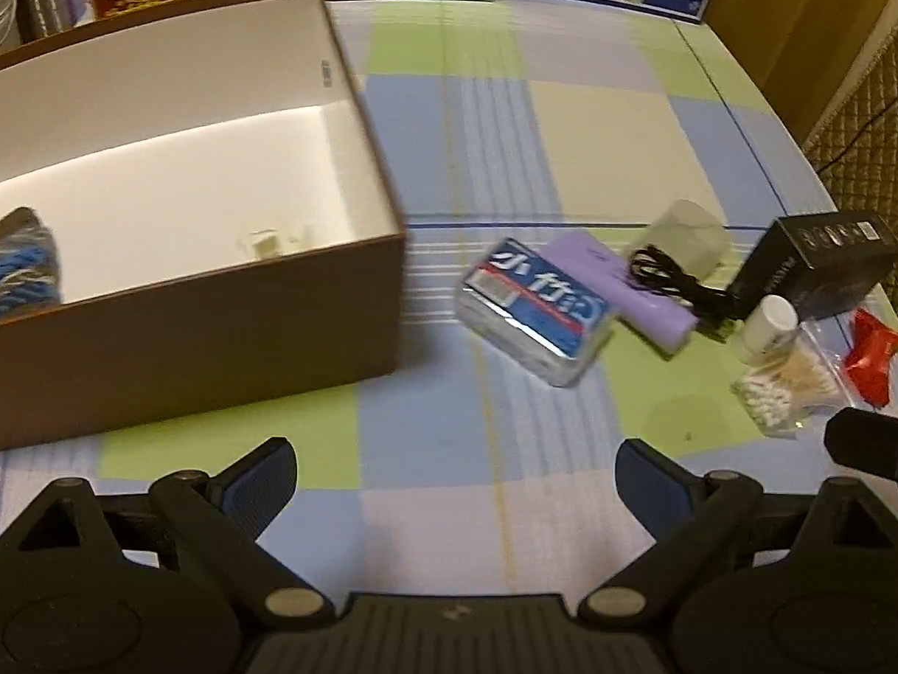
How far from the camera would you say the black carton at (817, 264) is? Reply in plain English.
About 283mm from the camera.
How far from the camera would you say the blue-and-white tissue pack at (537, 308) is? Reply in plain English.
About 299mm from the camera.
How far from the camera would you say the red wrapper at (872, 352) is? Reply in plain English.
About 321mm from the camera.
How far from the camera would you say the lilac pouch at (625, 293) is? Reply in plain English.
About 324mm from the camera.
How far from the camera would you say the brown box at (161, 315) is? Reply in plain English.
About 191mm from the camera.
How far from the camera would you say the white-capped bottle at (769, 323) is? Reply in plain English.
About 297mm from the camera.
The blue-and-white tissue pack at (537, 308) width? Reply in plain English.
Something like 58mm.
